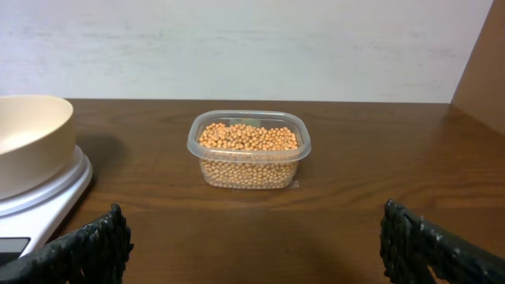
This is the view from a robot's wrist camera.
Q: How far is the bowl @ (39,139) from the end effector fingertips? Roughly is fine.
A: 11 inches in a straight line.
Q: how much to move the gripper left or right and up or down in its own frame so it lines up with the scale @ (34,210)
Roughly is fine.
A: Move 9 inches left and 5 inches down.
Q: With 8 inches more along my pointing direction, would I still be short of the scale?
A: no
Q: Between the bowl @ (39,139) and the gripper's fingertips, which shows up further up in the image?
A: In the image, the bowl @ (39,139) appears further up.
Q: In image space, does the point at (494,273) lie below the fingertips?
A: Yes.
